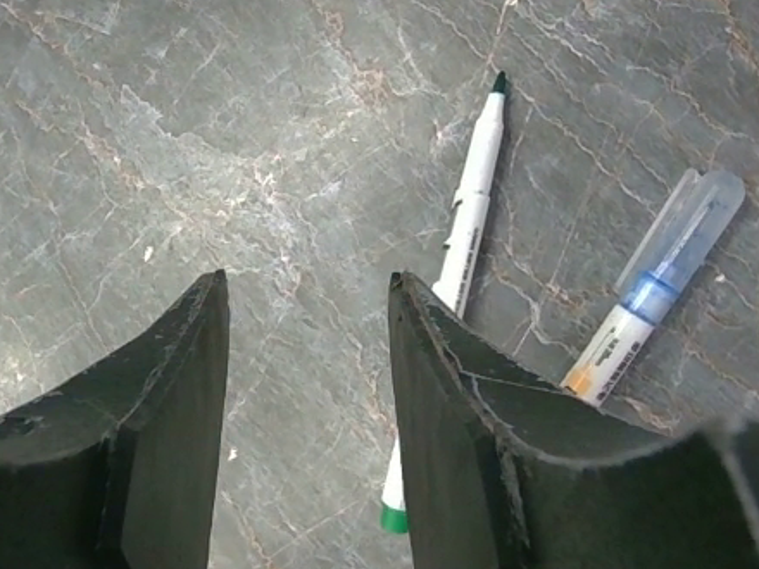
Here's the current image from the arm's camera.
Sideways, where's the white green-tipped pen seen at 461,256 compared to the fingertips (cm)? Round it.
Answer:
Right: 4cm
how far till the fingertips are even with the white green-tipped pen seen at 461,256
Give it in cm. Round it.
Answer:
About 4cm
